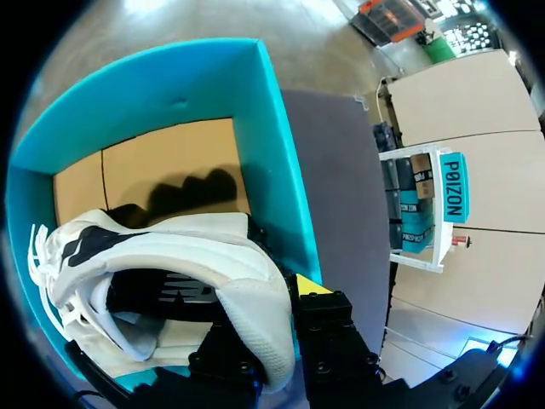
in the picture how much farther away the spot at (416, 265) is than the white shoe near (197, 247)
Roughly is fine.
87 cm
what is distance of the spot at (409, 274) to the camera
Roughly is fine.
139 cm
From this vantage point, how far off is the spot at (423, 221)? Roughly is fine.
99 cm
Distance from the white shoe near (197, 247) to the spot at (423, 221)? Roughly is fine.
137 cm
What distance is the spot at (303, 242) from the camera at? Roughly is fine.
13 cm
